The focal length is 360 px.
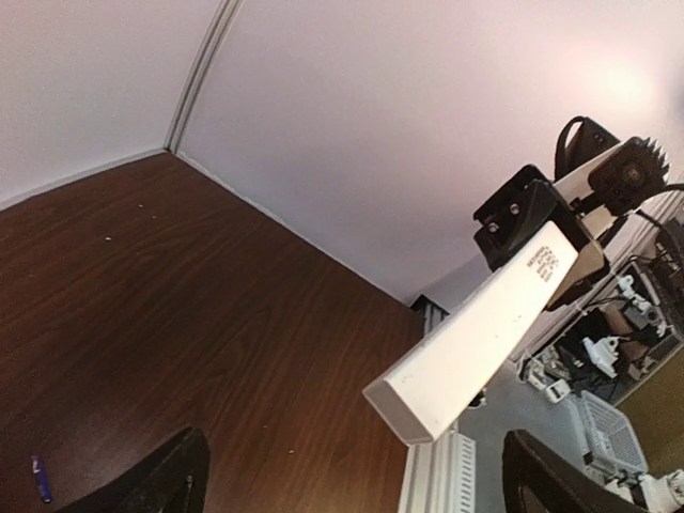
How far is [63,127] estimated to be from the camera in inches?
17.13

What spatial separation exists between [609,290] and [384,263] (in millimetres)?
530

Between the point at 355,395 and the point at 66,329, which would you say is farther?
the point at 355,395

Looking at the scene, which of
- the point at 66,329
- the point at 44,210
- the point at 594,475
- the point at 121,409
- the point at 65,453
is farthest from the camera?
the point at 594,475

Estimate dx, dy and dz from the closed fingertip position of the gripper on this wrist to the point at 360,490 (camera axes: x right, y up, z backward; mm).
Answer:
(10, -214, -284)

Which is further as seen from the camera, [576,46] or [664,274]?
[664,274]

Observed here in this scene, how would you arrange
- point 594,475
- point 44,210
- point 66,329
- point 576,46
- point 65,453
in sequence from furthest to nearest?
1. point 594,475
2. point 576,46
3. point 44,210
4. point 66,329
5. point 65,453

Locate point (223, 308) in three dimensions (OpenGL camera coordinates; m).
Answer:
(-0.183, -0.058, -0.491)

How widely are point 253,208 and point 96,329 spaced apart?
17.57 inches

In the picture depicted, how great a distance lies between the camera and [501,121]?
617 mm

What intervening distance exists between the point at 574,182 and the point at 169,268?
50.9 cm

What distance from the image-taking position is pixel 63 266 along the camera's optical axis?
0.37m

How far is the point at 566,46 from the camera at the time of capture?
51.7 centimetres

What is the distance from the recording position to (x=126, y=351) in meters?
0.35

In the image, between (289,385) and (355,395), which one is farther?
(355,395)

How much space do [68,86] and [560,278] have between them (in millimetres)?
667

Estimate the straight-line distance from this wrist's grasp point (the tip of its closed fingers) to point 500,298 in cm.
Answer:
9.1

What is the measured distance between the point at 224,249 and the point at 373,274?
35.3cm

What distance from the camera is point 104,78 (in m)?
0.46

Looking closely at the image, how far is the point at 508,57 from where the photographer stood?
560mm

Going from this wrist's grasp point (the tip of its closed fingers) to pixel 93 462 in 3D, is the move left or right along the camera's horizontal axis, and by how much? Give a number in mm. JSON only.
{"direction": "left", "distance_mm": 244}

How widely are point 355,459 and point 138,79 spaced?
74.0 centimetres

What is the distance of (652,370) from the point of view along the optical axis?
6.892ft

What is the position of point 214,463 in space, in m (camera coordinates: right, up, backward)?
(-0.142, -0.203, -0.318)

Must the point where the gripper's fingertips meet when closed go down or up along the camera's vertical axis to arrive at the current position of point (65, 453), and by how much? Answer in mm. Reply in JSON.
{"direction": "down", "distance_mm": 121}

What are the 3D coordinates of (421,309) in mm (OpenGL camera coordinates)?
(160, -95, -809)

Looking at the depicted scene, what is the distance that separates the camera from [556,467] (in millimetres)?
66
